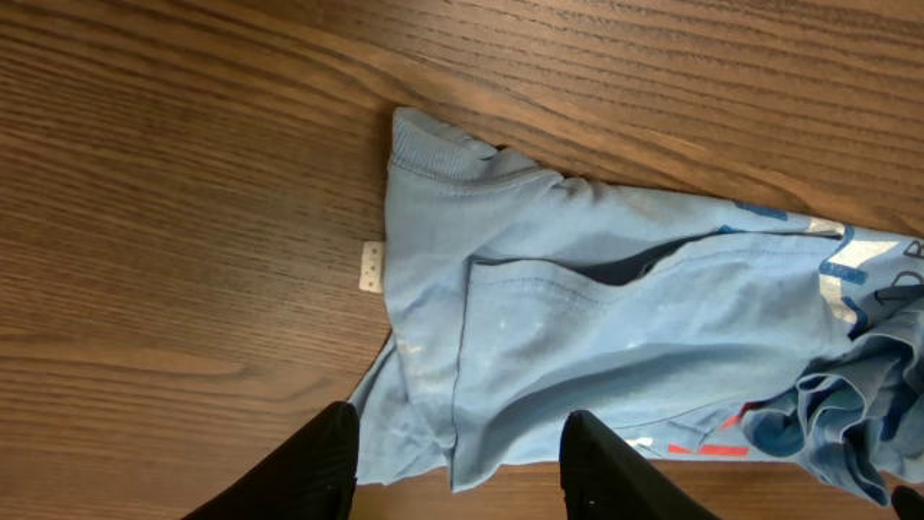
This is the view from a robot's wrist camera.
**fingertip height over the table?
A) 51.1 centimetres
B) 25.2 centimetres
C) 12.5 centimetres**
C) 12.5 centimetres

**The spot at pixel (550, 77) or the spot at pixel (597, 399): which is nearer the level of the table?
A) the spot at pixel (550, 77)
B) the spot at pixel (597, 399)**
A) the spot at pixel (550, 77)

